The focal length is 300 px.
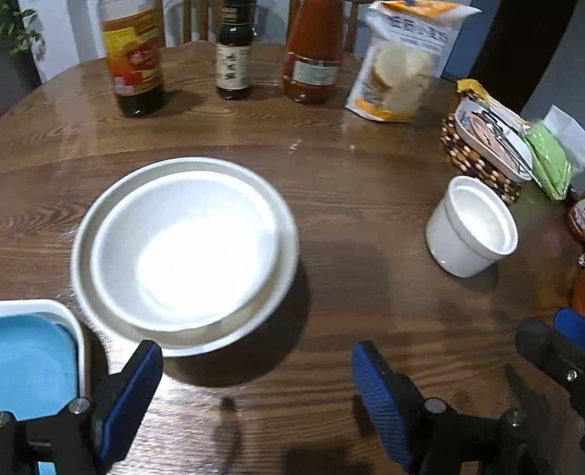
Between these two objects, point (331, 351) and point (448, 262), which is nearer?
point (331, 351)

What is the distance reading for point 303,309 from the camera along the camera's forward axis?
0.223 meters

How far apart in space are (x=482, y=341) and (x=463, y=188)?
0.484 ft

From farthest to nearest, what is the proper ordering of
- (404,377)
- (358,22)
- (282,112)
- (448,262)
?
1. (358,22)
2. (282,112)
3. (448,262)
4. (404,377)

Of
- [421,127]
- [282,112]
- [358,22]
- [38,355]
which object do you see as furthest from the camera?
[358,22]

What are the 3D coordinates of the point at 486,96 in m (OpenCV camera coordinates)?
(0.429, -0.315, 0.506)

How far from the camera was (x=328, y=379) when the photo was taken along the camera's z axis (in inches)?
7.69

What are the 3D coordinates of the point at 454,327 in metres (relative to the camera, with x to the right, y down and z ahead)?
(0.149, 0.077, 0.236)

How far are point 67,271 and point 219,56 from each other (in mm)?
297

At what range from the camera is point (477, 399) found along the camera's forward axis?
7.88 inches

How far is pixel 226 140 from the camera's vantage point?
31.7cm

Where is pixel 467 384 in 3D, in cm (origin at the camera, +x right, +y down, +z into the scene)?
(15.6, 12.1, 20.7)

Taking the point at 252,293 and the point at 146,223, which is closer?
the point at 252,293

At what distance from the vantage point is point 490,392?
205 mm

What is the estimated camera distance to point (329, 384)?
194 mm

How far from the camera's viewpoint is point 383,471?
16.0 cm

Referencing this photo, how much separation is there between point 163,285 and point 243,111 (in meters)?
0.251

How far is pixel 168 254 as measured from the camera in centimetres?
21.7

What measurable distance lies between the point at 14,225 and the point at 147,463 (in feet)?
0.878

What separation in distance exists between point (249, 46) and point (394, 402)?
1.231ft

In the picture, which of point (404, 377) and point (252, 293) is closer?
point (404, 377)

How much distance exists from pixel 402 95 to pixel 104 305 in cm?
40.2

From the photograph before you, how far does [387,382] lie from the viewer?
8.6 centimetres
